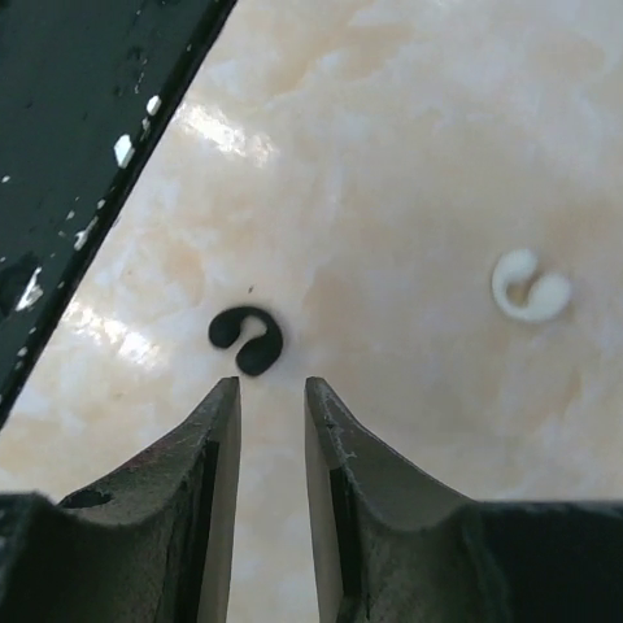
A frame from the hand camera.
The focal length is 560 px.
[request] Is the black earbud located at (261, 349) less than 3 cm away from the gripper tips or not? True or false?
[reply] false
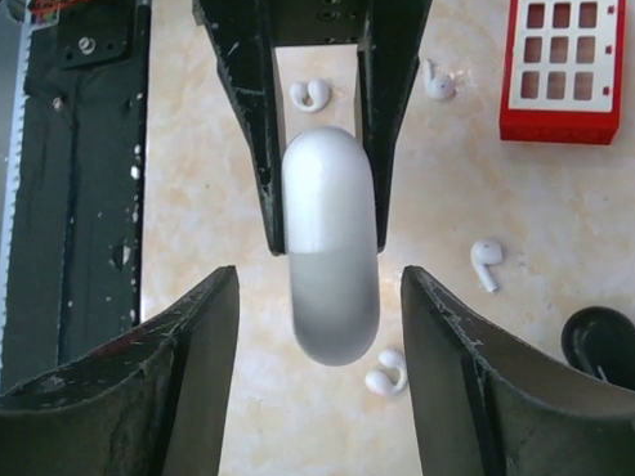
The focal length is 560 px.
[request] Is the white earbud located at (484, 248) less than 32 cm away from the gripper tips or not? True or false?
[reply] true
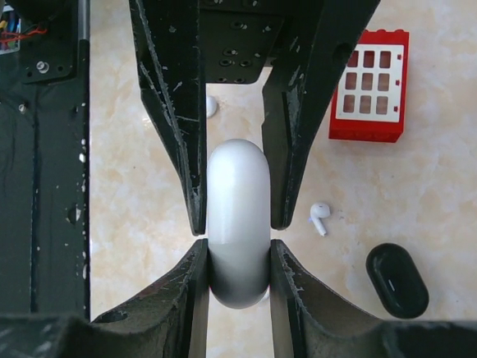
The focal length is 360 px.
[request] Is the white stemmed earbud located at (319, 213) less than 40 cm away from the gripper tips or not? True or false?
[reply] true
